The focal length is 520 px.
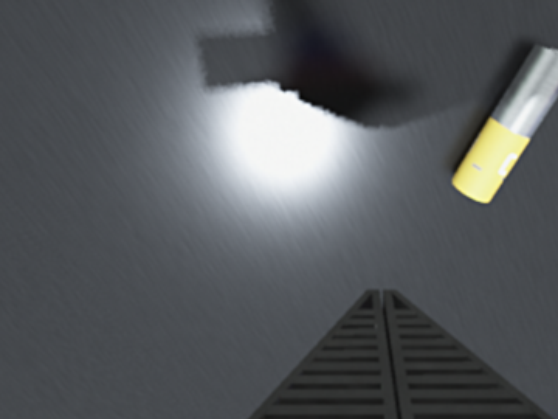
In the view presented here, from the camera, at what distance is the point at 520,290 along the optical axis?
259 mm

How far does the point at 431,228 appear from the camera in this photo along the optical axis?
0.804 feet

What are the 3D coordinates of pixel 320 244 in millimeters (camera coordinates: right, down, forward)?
(20, 17, 252)

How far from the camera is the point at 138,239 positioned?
0.837 ft

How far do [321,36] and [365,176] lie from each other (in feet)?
0.209

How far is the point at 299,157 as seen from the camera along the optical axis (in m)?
0.232

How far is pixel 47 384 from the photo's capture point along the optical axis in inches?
11.80

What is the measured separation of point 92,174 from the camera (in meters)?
0.241

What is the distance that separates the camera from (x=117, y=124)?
0.754ft

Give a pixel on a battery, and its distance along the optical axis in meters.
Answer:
(513, 121), 0.202 meters

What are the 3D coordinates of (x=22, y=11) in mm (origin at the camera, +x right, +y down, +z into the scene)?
(-96, -75, 211)

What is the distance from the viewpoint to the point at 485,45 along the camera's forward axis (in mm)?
206
